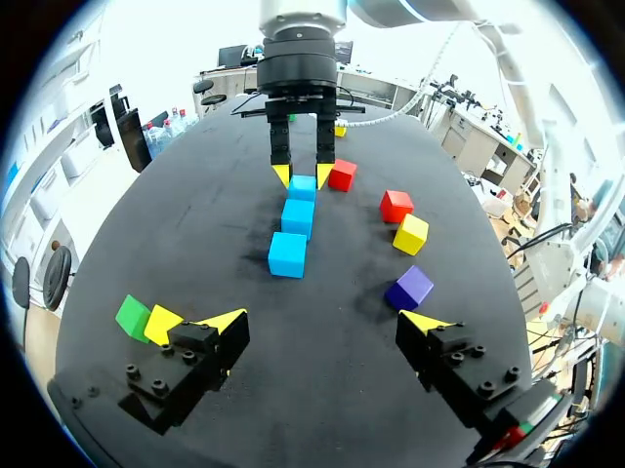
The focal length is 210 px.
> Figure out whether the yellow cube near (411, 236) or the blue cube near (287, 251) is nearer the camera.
The blue cube
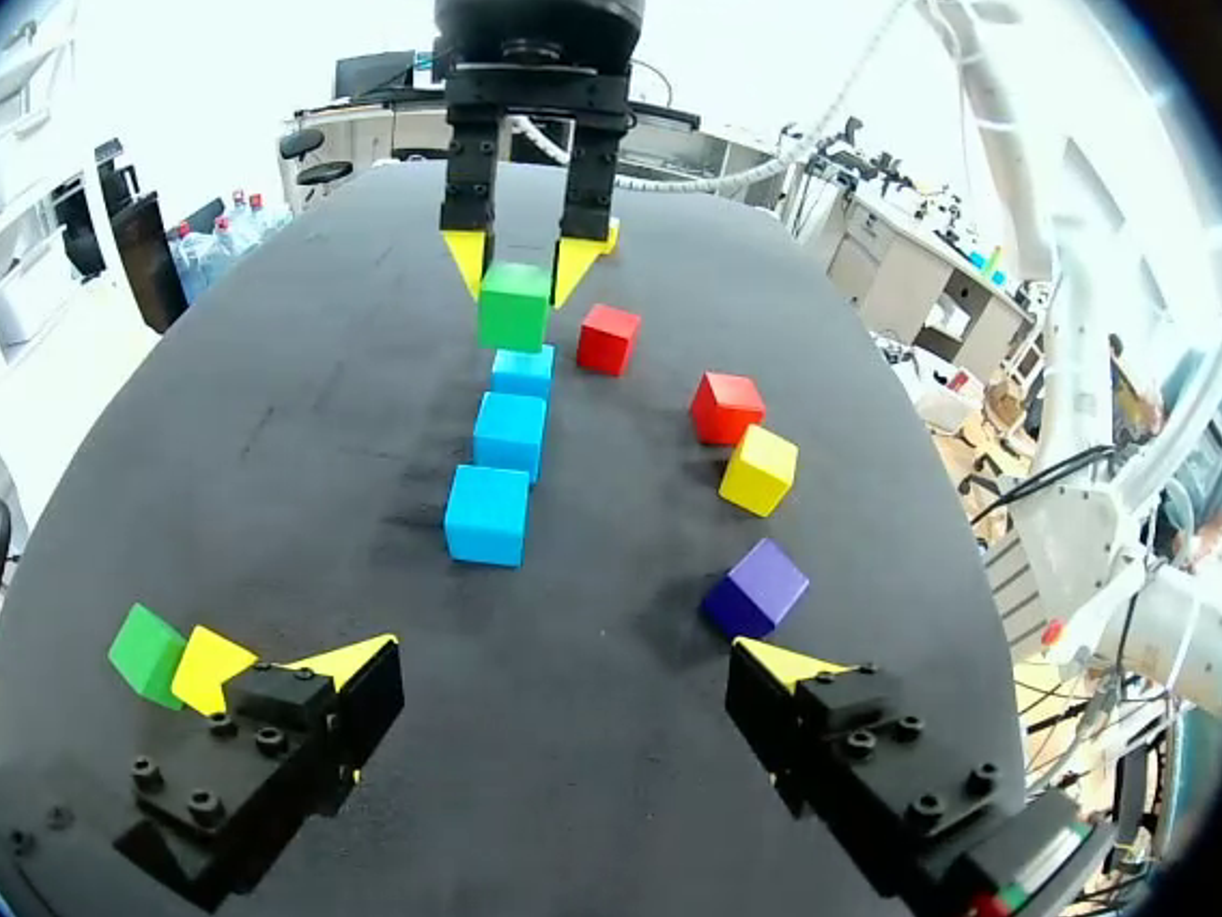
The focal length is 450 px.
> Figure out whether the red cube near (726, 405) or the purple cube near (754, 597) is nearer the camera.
The purple cube
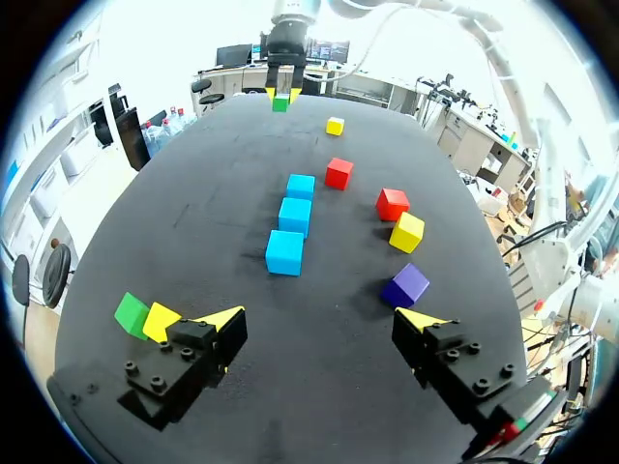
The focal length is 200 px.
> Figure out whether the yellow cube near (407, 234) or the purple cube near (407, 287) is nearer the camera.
The purple cube
